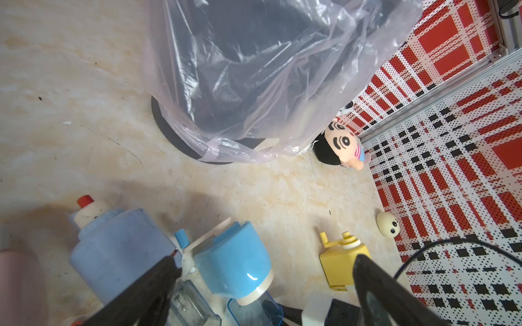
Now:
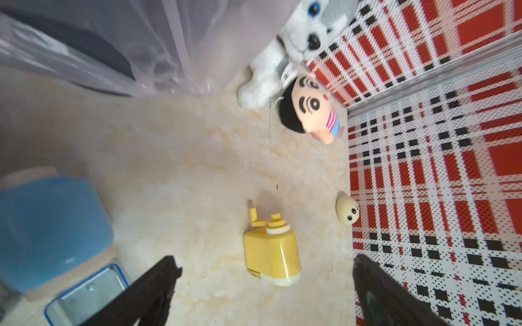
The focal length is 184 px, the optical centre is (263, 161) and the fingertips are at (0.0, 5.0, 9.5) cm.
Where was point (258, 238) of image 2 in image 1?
[337, 255]
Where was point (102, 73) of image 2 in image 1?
[248, 154]
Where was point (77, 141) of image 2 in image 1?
[211, 200]
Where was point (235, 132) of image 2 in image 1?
[291, 174]
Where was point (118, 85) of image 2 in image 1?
[253, 159]
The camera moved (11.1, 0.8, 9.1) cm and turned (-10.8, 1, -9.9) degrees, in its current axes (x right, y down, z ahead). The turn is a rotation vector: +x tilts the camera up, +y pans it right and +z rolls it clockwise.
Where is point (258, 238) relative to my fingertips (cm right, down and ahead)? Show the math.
In image 1: (337, 255)
Lens distortion: small
With the camera's turn undone = (337, 255) rotated by (10.8, -1, 9.9) degrees = (315, 224)
Disparity in x = 315 − 258 = 57 px
Pixels from centre = 315 − 263 = 52 px
Depth = (focal length × move right − pixels from centre × move ahead) ÷ disparity = (184 × 11.1 − 52 × 9.1) ÷ 57 = (2042.4 − 473.2) ÷ 57 = 1569.2 ÷ 57 = 27.5 cm
Right of the camera ≈ -0.8 cm
Down from the camera ≈ 10.9 cm
Offset = (right, down, depth) − fingertips = (-0.8, 10.9, 27.5) − (0.0, 5.0, 9.5) = (-0.8, 5.9, 18.0) cm
Between the fingers? no
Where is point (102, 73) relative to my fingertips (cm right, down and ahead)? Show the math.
In image 1: (248, 154)
Lens distortion: small
With the camera's turn undone = (248, 154) rotated by (10.8, -1, 9.9) degrees = (249, 116)
Disparity in x = 249 − 102 = 147 px
Pixels from centre = 249 − 263 = -14 px
Depth = (focal length × move right − pixels from centre × move ahead) ÷ disparity = (184 × 11.1 − (-14) × 9.1) ÷ 147 = (2042.4 − (-127.4)) ÷ 147 = 2169.8 ÷ 147 = 14.8 cm
Right of the camera ≈ -13.0 cm
Down from the camera ≈ -6.6 cm
Offset = (right, down, depth) − fingertips = (-13.0, -6.6, 14.8) − (0.0, 5.0, 9.5) = (-13.0, -11.6, 5.3) cm
Between the fingers? no
